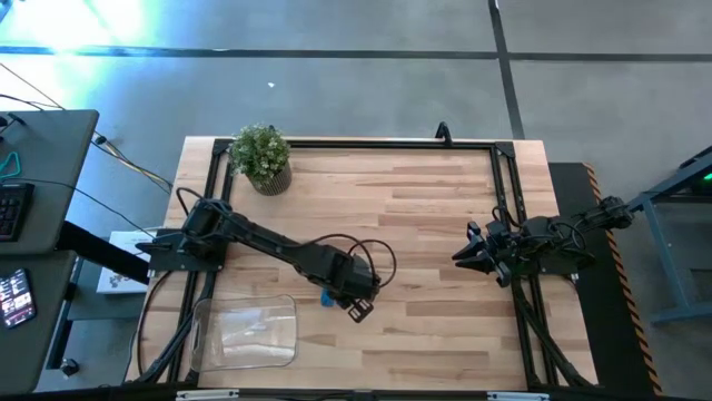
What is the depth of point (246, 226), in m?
0.661
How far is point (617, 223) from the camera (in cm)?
91.0
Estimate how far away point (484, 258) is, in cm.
81.7
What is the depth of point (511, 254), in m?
0.837
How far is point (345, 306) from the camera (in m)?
0.850
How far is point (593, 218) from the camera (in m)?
0.869
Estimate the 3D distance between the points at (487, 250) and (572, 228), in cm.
21.4
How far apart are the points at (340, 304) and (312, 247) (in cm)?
23.1
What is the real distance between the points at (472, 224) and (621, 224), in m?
0.393
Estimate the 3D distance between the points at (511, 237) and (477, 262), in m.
0.099
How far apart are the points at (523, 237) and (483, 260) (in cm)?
10.4
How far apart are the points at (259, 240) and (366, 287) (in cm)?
23.3
